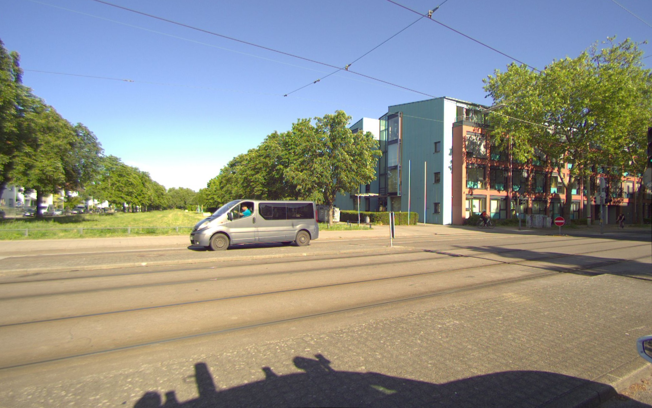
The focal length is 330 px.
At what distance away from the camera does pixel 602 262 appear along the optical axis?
30.8 ft

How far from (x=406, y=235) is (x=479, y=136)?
888 inches

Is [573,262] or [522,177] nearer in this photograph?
[573,262]

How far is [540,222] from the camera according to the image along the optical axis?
34.7 m

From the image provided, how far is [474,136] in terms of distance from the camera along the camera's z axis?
36387 millimetres

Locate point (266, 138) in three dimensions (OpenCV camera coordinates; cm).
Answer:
(-736, -780, 3989)

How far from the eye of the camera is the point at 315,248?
37.8 feet

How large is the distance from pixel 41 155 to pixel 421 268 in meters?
23.4

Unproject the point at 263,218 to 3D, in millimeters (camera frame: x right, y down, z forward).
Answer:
(-2598, 444, 13388)

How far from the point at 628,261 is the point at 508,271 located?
15.4 ft

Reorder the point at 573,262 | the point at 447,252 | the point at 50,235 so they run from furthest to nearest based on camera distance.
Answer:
the point at 50,235 → the point at 447,252 → the point at 573,262

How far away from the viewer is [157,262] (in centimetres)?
847

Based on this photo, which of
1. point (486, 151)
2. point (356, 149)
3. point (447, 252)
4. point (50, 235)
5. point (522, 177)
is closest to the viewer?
point (447, 252)

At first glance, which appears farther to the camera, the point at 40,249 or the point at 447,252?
the point at 40,249

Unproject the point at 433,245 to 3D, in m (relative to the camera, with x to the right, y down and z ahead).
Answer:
(4.23, 1.50, 13.50)

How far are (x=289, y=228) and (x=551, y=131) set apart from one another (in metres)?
36.4

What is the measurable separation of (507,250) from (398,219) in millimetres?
21251

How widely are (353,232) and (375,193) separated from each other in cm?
2606

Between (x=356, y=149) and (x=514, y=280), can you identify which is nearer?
(x=514, y=280)

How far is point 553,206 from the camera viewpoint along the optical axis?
43.9 metres

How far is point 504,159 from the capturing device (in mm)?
38521

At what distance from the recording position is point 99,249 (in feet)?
40.5

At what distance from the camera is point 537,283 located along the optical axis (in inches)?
267
